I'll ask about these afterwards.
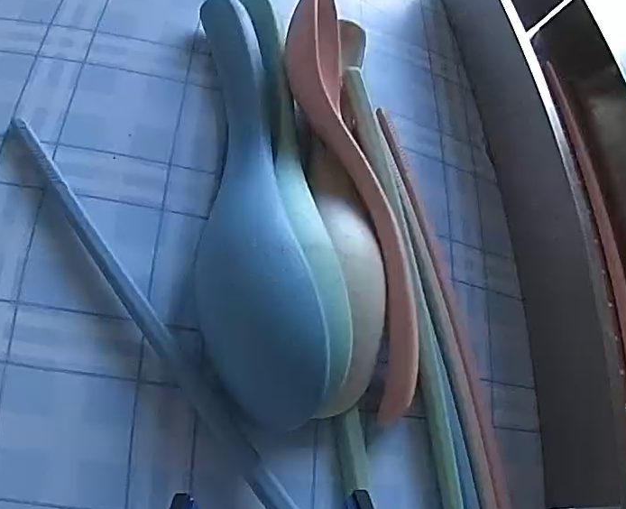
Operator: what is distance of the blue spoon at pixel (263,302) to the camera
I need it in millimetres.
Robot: The depth is 130 mm.
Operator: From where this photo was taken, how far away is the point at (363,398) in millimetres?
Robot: About 160 mm from the camera.
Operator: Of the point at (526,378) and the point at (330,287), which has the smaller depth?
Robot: Closer: the point at (330,287)
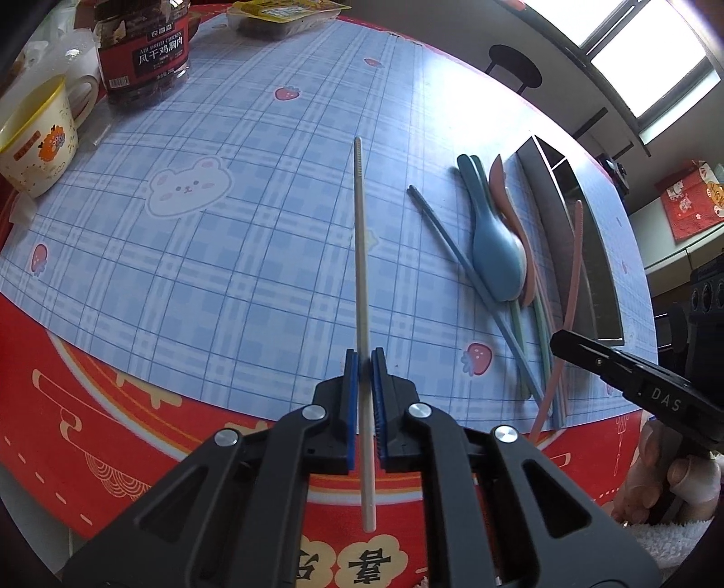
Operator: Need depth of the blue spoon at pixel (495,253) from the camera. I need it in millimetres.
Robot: Maybe 194 mm.
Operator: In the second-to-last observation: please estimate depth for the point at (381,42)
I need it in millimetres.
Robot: I'd say 232 mm.
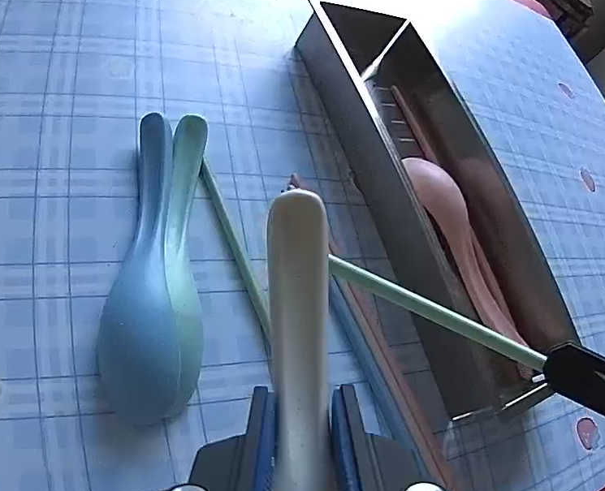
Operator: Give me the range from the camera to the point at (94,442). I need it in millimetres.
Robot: Somewhere near 174 mm.
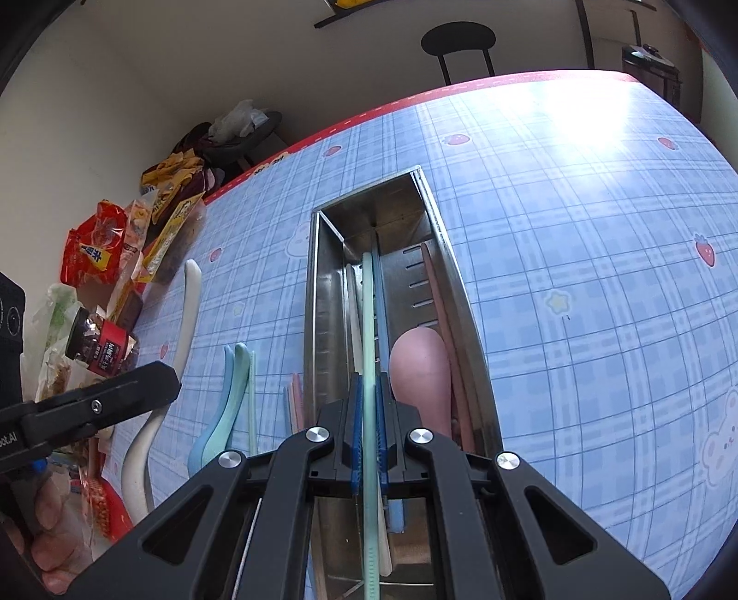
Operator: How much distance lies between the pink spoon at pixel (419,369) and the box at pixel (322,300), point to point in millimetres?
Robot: It's about 78 mm.
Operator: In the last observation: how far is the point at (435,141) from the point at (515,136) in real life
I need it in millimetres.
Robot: Somewhere around 91 mm.
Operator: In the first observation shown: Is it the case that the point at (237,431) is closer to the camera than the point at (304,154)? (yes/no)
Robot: yes
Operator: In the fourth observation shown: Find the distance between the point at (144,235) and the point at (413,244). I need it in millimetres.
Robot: The distance is about 899 mm.
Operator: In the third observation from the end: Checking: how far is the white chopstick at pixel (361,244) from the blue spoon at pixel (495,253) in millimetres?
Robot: I'd say 117 mm.
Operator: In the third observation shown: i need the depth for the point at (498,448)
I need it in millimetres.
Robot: It's roughly 255 mm from the lens.
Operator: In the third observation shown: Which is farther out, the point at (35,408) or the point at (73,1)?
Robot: My answer is the point at (73,1).
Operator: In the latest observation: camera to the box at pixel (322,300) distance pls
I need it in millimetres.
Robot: About 185 mm.
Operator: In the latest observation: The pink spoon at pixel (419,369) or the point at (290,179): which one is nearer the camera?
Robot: The pink spoon at pixel (419,369) is closer to the camera.
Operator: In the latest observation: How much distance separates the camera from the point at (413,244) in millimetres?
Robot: Maybe 216 mm.
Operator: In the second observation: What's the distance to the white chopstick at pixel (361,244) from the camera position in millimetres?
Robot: I'd say 138 mm.
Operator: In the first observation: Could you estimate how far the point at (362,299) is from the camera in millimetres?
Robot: The depth is 145 mm.
